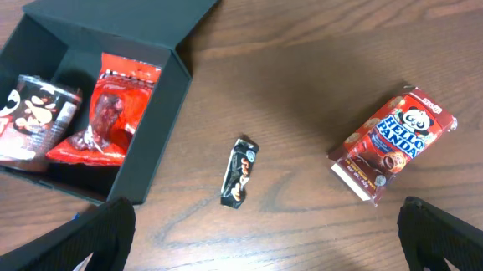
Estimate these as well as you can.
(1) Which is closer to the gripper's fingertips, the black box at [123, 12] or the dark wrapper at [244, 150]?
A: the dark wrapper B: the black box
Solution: A
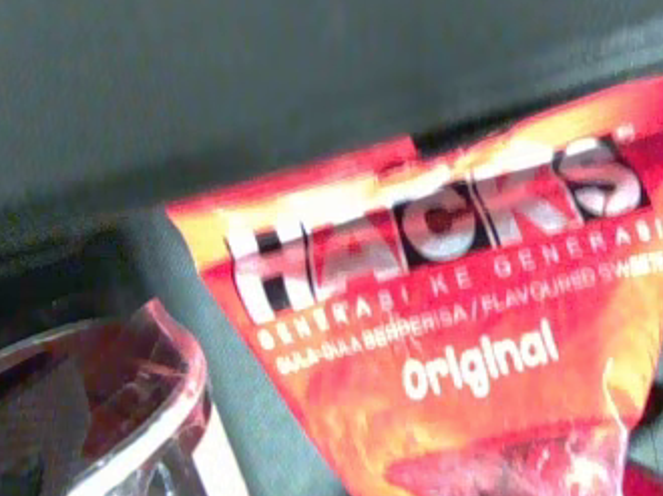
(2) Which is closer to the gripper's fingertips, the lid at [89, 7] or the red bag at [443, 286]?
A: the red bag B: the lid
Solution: A
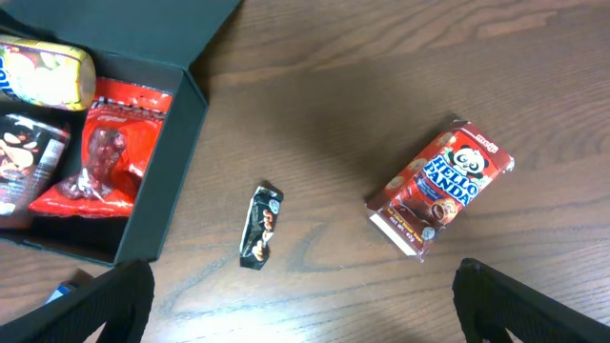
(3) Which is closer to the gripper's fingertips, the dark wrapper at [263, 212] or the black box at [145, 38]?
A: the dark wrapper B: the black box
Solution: A
